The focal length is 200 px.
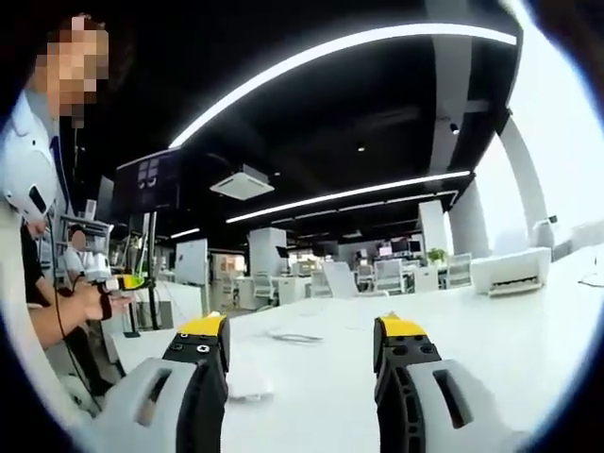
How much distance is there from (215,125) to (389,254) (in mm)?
5467

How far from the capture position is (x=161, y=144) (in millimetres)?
2365

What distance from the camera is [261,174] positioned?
3595mm

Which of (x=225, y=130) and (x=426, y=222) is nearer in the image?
(x=225, y=130)

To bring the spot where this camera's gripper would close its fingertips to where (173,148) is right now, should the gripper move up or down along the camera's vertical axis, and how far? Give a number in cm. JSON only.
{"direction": "up", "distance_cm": 50.5}

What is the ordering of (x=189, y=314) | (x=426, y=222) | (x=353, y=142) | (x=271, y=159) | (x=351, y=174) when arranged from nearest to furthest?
(x=189, y=314) → (x=353, y=142) → (x=271, y=159) → (x=351, y=174) → (x=426, y=222)

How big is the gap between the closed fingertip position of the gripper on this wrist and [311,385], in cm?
24.3

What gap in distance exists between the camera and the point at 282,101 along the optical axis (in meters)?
2.078

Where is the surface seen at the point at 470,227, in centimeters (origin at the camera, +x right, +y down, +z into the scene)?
(434.1, -4.3, 373.5)

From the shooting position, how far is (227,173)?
3237mm

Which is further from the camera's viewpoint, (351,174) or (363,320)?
(351,174)

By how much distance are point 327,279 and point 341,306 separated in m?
0.549

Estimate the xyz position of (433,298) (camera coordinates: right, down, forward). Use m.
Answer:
(0.648, 0.339, 0.775)

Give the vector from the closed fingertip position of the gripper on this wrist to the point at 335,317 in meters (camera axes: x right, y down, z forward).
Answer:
(0.126, 0.299, 0.609)

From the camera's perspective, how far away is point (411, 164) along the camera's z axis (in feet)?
11.272

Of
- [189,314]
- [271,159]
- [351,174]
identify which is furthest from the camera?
[351,174]

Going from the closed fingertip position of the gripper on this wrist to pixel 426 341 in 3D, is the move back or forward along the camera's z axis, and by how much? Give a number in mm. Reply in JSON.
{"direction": "back", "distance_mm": 65}

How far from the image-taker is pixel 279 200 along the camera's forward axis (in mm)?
4937

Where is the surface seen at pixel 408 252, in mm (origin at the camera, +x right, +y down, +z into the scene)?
(3239, 694, 5392)

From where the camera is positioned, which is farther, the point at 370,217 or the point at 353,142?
the point at 370,217

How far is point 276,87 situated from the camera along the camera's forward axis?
1844mm

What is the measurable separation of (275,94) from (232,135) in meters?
0.969

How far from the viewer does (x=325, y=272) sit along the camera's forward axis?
1542mm

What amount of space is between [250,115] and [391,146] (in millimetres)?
2320

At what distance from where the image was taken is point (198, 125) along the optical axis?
1886mm

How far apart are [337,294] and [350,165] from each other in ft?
9.177

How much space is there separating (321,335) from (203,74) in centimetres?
249.1
